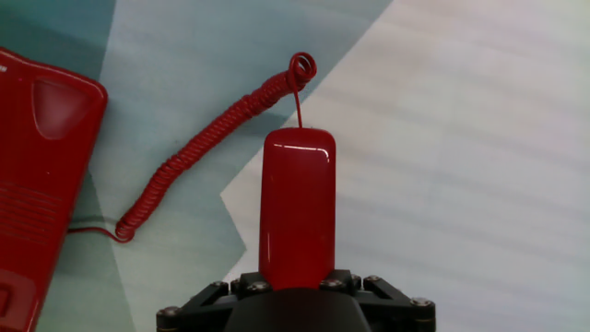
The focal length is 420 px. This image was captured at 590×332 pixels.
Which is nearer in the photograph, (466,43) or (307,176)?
(307,176)

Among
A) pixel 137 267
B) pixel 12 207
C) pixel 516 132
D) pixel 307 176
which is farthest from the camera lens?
pixel 137 267

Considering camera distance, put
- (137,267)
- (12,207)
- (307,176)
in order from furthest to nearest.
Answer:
(137,267)
(12,207)
(307,176)

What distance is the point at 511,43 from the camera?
12.23 inches

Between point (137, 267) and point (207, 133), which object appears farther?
point (137, 267)

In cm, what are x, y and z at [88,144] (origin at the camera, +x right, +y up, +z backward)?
(-15.2, 2.0, -30.4)

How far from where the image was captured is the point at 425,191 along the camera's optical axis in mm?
338

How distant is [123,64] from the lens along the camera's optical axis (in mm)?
314

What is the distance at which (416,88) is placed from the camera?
31.8 centimetres

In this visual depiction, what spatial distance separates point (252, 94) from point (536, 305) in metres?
0.300

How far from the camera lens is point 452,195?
1.109 ft

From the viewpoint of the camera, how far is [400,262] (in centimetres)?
35.2

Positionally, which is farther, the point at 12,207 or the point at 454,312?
the point at 454,312

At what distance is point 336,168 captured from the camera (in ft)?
1.093

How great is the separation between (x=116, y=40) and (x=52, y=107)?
0.067 meters

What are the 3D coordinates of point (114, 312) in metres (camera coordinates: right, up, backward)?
(-0.160, -0.122, -0.364)

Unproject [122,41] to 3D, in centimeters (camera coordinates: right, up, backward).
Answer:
(-13.1, 9.7, -31.0)

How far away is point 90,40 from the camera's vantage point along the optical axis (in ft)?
1.018

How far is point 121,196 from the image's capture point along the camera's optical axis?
33.9 centimetres

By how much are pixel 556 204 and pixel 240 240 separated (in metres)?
0.260

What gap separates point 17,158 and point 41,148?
18mm

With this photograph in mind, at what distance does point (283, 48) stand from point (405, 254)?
195 millimetres

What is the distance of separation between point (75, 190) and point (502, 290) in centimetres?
35.3
